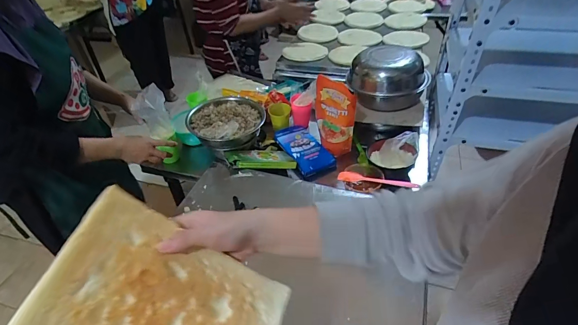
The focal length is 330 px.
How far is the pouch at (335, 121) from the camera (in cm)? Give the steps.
Opposite edges: (338, 81), (335, 156)
True span ≈ 23.1 cm
Span in pixels = √((338 - 335)² + (156 - 81)²) = 75 px
Distance = focal length · true span / span in pixels = 330 · 23.1 / 75 = 101.6 cm
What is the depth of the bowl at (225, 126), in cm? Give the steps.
Opposite edges: (184, 121), (265, 121)
True span ≈ 25.5 cm
Span in pixels = 265 - 184 = 81 px
Distance = focal length · true span / span in pixels = 330 · 25.5 / 81 = 103.9 cm
